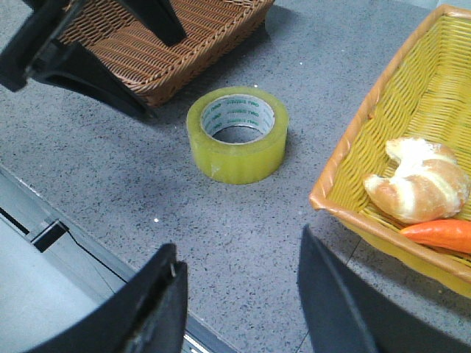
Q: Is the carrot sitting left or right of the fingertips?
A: Right.
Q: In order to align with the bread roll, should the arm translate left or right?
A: Right.
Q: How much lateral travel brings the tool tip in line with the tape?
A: 0.7 centimeters left.
